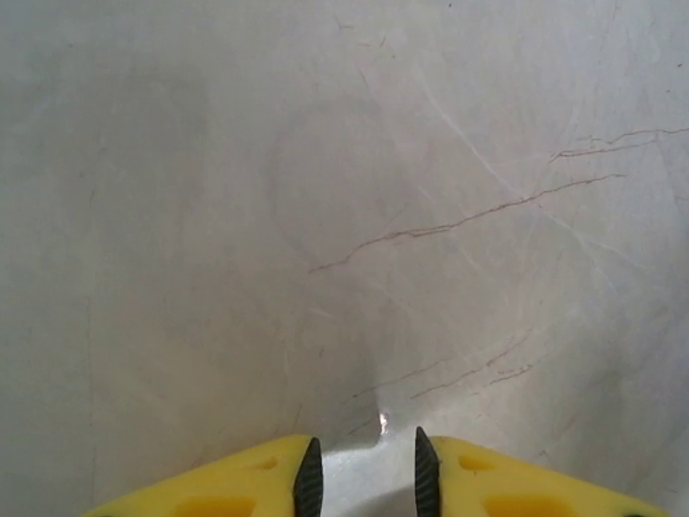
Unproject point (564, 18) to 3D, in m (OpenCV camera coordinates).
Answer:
(0.042, -0.045, 0.097)

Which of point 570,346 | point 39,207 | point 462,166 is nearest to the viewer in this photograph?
point 39,207

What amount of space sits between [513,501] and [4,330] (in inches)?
2.82

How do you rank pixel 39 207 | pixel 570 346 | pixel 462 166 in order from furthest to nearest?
pixel 570 346 > pixel 462 166 > pixel 39 207

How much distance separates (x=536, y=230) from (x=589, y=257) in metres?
0.02

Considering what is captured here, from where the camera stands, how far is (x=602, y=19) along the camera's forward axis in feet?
0.33

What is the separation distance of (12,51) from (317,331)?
0.06 metres

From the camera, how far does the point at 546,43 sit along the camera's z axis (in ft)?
0.32

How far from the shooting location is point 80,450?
78 mm

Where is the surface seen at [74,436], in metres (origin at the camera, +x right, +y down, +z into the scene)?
(-0.039, 0.026, 0.077)

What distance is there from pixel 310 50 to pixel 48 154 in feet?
0.13

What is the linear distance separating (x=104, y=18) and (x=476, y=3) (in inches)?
2.31

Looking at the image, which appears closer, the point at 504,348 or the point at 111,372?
the point at 111,372

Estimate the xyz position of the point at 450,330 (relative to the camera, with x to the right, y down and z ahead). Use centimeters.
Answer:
(2.1, 1.4, 10.1)

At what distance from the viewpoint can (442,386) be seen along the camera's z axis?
0.10m

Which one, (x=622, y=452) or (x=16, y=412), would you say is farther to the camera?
(x=622, y=452)

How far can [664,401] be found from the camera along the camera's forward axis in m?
0.14

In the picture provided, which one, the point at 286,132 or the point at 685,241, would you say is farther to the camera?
the point at 685,241

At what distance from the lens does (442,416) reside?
104mm

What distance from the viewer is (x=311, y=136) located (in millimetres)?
82

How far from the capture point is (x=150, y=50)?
0.07 m

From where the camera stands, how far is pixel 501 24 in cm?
9.2

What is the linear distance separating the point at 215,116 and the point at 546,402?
0.09 meters
